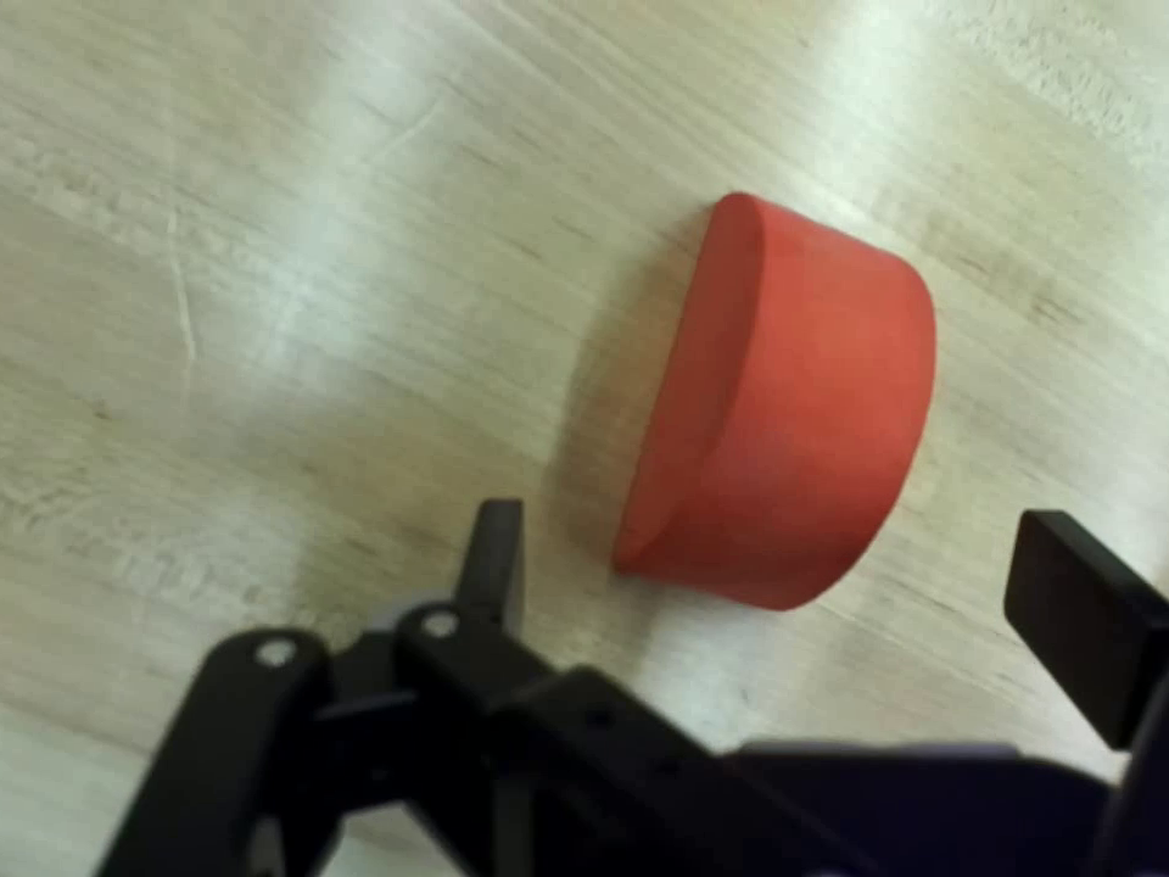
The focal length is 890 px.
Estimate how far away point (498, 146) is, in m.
0.18
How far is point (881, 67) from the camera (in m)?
0.21
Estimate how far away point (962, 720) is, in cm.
21.2
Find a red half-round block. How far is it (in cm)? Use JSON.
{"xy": [782, 403], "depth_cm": 15.0}
